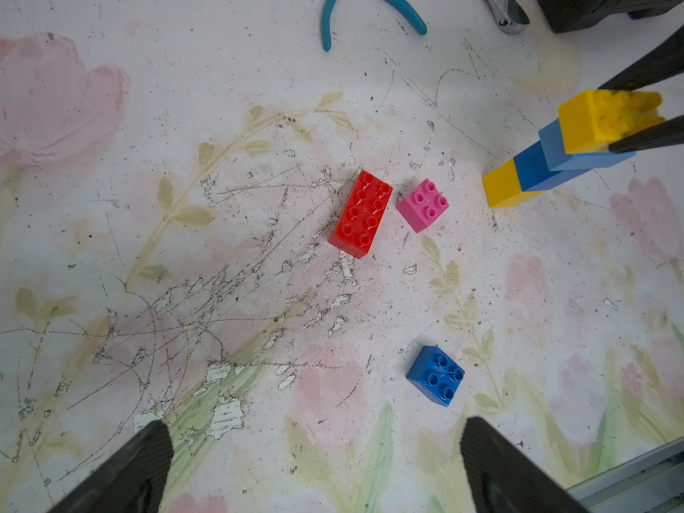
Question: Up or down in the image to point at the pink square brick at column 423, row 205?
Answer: up

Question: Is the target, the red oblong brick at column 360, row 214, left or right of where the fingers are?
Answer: right

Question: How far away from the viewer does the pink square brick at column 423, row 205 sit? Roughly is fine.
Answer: approximately 27 cm

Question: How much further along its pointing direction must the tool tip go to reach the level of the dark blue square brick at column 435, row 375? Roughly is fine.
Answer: approximately 11 cm

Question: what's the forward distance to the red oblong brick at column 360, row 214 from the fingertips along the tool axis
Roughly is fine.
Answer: approximately 18 cm

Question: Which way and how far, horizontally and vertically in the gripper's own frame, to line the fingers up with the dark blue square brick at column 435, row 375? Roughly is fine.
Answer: 9 cm right / 9 cm down

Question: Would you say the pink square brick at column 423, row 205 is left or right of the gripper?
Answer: right

